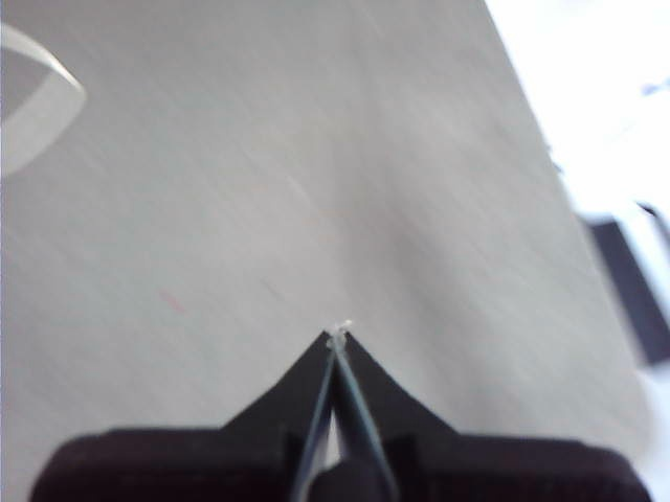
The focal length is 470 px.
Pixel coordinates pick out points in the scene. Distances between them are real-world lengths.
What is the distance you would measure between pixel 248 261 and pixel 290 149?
147 mm

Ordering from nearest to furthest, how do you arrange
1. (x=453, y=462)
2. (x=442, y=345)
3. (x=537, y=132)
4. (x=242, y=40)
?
(x=453, y=462) → (x=442, y=345) → (x=242, y=40) → (x=537, y=132)

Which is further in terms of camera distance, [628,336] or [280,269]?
[628,336]

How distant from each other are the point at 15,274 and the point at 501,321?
0.469 metres

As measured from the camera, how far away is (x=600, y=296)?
54.2 cm

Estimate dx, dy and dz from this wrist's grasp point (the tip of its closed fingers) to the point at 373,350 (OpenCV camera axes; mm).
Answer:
(29, 73, 325)

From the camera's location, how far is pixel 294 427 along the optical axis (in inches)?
3.12

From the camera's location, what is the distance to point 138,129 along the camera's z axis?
50.4 centimetres

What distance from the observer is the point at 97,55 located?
1.748 feet

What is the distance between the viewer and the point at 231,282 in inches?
17.97

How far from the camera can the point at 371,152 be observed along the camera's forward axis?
558mm

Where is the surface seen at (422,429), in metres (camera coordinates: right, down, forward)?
(0.013, 0.031, 0.081)

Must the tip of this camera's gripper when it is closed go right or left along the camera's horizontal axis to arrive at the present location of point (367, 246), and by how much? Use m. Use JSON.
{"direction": "right", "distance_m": 0.026}

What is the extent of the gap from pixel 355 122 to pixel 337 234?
155 mm

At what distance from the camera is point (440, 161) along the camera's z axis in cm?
57.5

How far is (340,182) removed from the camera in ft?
1.743

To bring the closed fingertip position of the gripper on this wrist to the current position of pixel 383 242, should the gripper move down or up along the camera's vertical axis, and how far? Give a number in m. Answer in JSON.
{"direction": "up", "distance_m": 0.034}

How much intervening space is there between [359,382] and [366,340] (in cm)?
37.0

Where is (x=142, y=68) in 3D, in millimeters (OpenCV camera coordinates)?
(-227, -206, 538)

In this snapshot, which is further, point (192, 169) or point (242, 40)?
point (242, 40)

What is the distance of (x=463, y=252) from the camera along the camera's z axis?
52.7cm

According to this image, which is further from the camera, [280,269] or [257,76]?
[257,76]

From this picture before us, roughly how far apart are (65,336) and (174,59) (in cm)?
33.4

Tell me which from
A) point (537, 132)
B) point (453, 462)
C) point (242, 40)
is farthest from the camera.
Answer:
point (537, 132)

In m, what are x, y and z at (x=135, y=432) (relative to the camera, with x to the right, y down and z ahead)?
(-0.025, 0.022, 0.057)

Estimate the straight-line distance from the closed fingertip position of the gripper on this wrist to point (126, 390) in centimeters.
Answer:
33.4

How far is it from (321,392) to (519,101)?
0.647 meters
